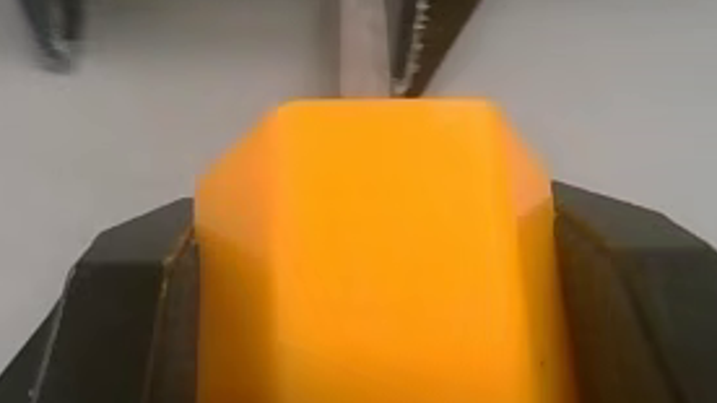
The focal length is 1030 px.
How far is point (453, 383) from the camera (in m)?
0.072
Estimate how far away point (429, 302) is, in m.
0.075
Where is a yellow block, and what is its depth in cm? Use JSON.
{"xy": [385, 365], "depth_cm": 7.3}
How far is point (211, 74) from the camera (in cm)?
11.0
